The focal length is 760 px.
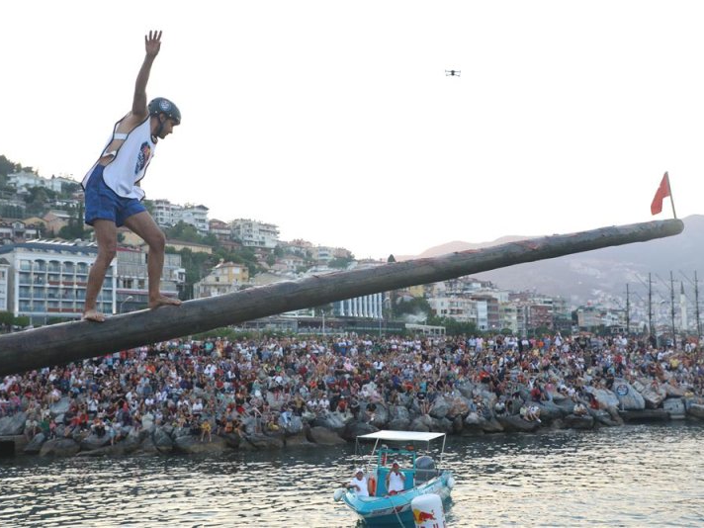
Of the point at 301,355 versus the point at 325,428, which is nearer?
the point at 325,428

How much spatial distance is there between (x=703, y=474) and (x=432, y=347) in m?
25.1

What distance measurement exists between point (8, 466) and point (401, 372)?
23.2 meters

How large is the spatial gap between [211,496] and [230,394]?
1348 centimetres

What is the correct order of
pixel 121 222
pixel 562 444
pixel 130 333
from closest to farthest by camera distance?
1. pixel 130 333
2. pixel 121 222
3. pixel 562 444

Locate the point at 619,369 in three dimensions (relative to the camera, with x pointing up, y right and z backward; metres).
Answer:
(-7.75, 19.67, -56.27)

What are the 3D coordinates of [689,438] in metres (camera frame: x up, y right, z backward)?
(-9.99, 19.32, -43.80)

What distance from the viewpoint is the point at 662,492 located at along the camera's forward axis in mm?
29093

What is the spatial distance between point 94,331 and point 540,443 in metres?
39.6

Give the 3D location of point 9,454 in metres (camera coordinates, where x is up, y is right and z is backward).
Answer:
(-10.13, -18.24, -40.64)

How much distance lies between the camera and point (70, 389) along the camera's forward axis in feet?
138

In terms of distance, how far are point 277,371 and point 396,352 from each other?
12935mm

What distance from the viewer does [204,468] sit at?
116 feet

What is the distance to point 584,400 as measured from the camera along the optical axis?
167 feet

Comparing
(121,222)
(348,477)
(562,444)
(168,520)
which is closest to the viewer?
(121,222)

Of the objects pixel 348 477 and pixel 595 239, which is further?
pixel 348 477

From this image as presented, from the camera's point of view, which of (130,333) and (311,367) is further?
(311,367)

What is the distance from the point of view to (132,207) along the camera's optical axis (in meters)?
6.36

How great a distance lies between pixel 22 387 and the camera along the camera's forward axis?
43.3m

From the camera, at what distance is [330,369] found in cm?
4747

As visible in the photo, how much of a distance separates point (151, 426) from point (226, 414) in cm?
396

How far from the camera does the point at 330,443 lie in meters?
41.9

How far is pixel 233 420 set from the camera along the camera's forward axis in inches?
1615
